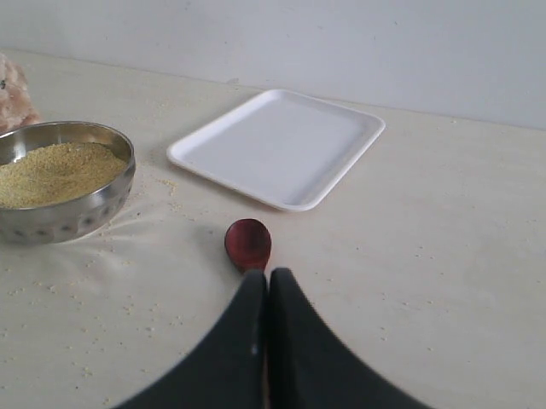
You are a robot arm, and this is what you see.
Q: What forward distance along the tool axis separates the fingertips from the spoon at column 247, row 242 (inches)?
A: I'd say 9.2 inches.
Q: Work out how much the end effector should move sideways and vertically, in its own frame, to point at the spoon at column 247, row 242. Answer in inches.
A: The gripper should go 0.7 inches left and 4.2 inches down.
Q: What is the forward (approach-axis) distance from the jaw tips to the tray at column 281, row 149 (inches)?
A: The tray at column 281, row 149: 16.3 inches.
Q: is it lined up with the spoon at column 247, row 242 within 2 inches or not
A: no
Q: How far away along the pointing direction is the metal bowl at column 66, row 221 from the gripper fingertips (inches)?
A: Around 7.9 inches forward.
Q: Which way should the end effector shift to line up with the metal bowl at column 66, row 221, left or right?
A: The answer is left.
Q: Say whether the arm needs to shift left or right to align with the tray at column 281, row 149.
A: I'd say right.
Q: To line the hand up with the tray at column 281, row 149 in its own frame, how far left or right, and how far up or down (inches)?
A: The alignment correction needed for the tray at column 281, row 149 in the gripper's frame is 0.7 inches right and 2.7 inches down.
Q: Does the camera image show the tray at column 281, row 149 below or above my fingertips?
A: The tray at column 281, row 149 appears above the fingertips in the camera image.
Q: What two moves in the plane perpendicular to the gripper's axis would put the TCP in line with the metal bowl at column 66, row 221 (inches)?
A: It's 6.1 inches left and 2.7 inches down.
